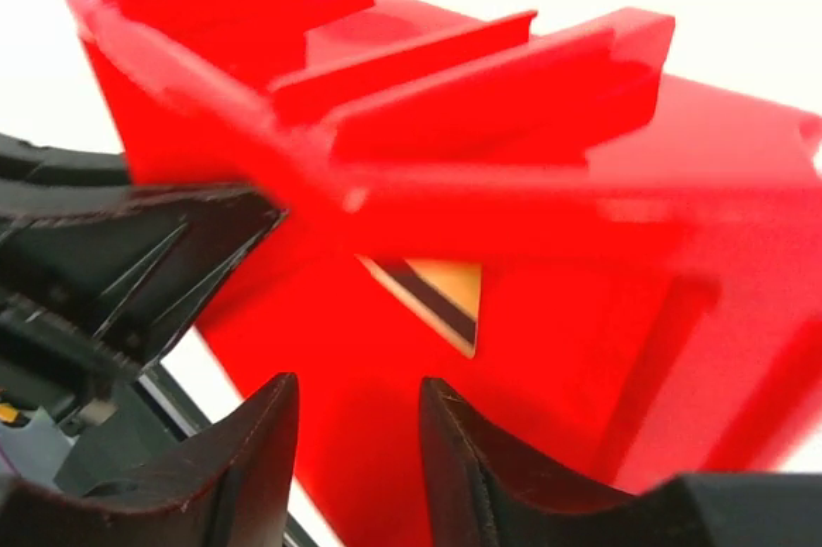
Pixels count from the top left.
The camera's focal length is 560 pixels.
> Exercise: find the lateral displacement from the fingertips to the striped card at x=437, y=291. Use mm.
right by 26 mm
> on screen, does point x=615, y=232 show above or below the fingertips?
above
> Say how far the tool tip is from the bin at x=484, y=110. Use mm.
about 84 mm
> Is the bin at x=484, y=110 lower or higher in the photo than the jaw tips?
higher
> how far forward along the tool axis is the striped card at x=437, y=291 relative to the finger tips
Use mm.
about 45 mm
